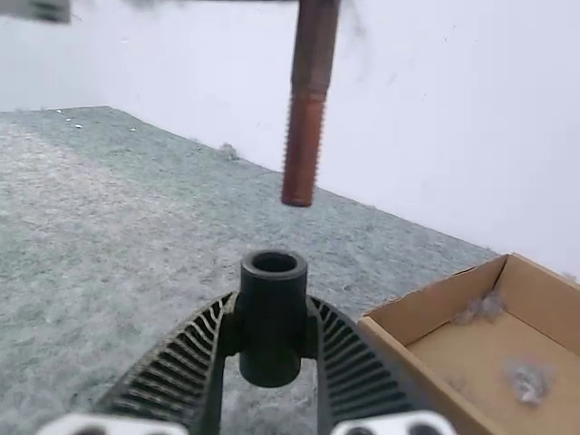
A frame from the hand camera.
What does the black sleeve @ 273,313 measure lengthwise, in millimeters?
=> 40 millimeters
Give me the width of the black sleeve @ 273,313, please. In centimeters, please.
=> 1.9 centimeters
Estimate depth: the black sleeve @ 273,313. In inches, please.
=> 4.4 inches
